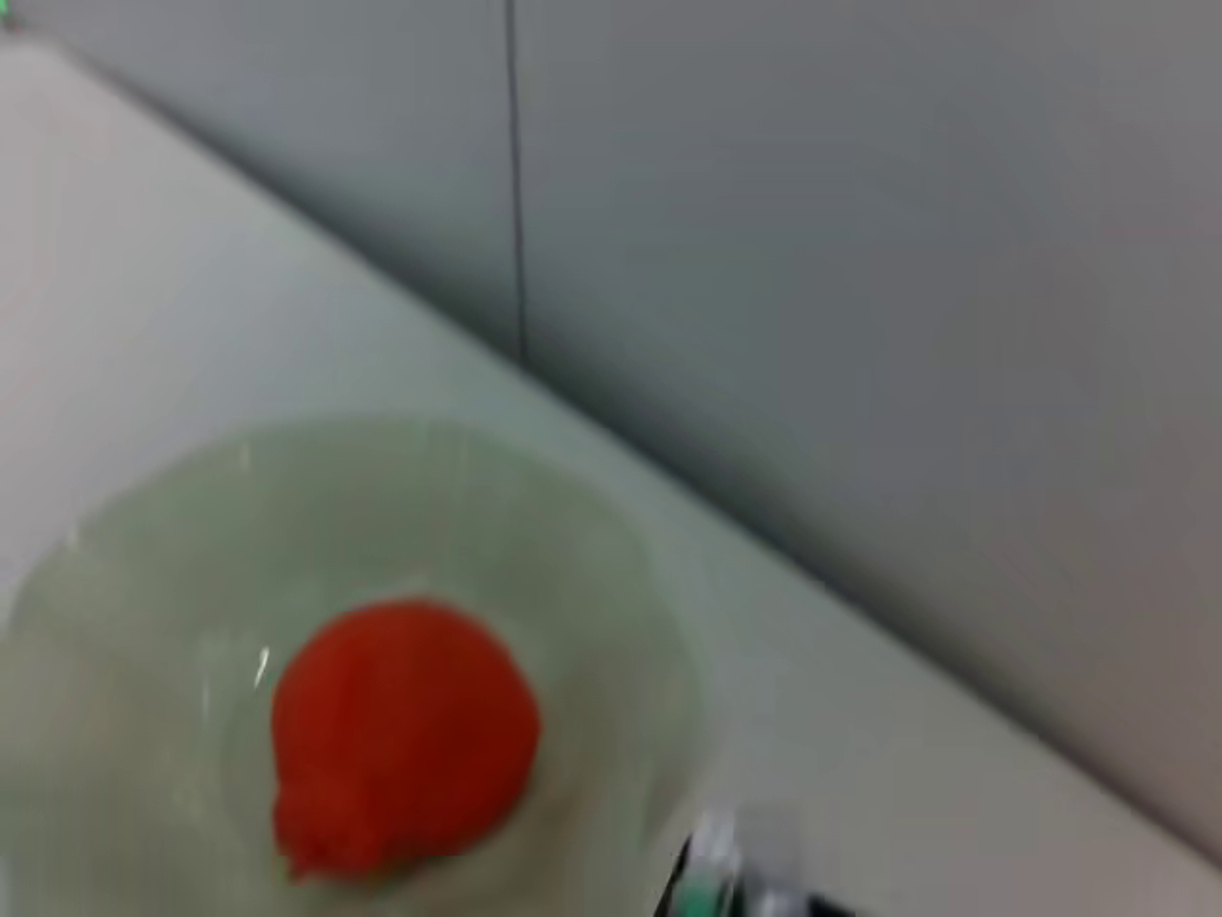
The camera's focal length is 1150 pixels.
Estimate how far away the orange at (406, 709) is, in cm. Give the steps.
True size: about 7.9 cm
Opposite edges: (404, 600), (409, 866)
Size in the image = sqrt((409 - 404)^2 + (866 - 600)^2) = 266 px
Depth = focal length * true size / size in the image = 1150 * 7.9 / 266 = 34.2 cm
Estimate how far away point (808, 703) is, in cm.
42.4
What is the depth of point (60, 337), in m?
0.532
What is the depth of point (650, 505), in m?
0.483
